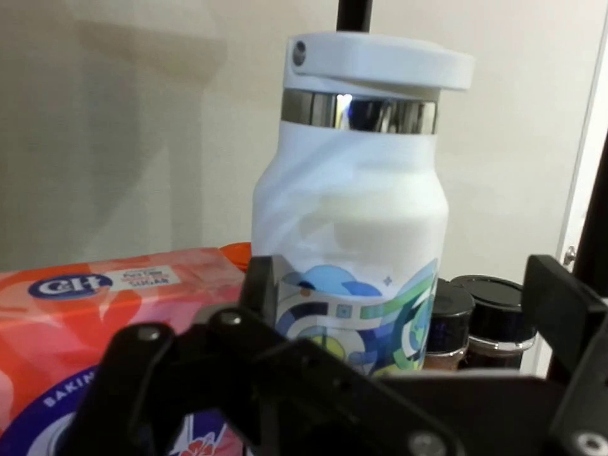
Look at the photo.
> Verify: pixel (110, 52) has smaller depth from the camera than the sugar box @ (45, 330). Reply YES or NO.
NO
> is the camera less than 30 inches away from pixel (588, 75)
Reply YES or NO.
NO
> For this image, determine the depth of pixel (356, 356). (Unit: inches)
6.3
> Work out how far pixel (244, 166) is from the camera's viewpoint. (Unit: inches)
21.3
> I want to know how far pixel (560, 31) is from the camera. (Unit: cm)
105.8
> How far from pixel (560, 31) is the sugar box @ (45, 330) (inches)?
48.6
